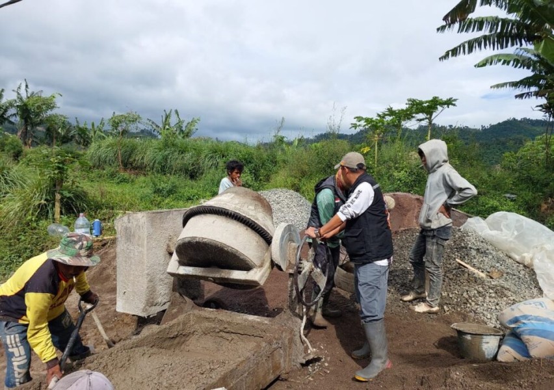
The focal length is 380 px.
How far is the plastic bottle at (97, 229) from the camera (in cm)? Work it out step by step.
Edge pixels: (96, 219), (96, 237)
True span ~ 37.2 cm
Apparent span = 237 - 219 = 18 px
Depth = focal length * true span / apparent span = 380 * 37.2 / 18 = 785.3 cm
